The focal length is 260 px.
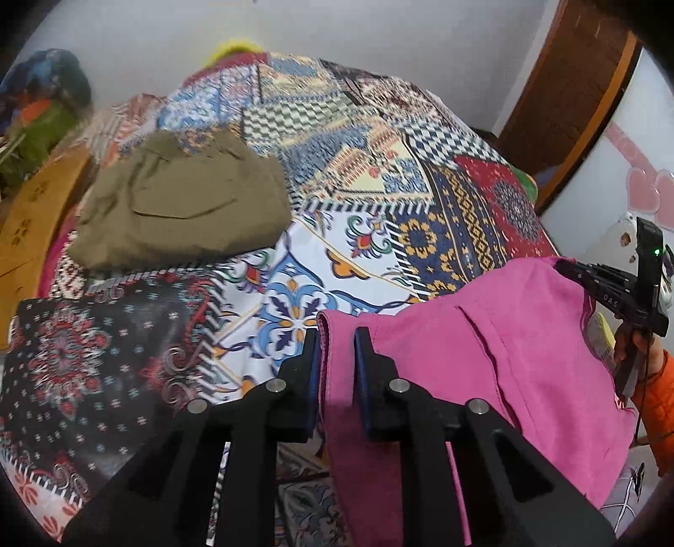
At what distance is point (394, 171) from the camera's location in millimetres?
266

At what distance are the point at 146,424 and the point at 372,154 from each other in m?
0.33

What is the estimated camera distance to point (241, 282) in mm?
204

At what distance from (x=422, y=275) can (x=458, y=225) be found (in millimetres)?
83

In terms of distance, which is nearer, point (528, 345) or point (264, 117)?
point (528, 345)

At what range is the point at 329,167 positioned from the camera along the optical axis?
0.792ft

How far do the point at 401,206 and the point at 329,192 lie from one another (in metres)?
0.07

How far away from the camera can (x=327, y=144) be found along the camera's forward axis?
0.28 m

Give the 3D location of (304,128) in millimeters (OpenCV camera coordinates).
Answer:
(-58, -244, 393)

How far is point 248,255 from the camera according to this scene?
0.22m

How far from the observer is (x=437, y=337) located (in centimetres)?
11.6

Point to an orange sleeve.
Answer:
(657, 400)

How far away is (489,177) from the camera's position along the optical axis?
0.33m

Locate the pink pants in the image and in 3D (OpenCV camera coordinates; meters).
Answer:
(497,362), at (0.082, 0.047, 0.109)

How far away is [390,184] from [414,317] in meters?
0.18

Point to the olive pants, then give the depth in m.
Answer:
[181,211], 0.220 m

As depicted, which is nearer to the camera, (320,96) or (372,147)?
(372,147)

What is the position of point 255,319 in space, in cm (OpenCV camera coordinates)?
(-6.7, 3.9, 19.9)

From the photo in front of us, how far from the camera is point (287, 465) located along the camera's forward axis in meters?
0.12

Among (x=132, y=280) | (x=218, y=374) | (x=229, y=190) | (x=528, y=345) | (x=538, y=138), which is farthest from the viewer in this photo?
(x=538, y=138)
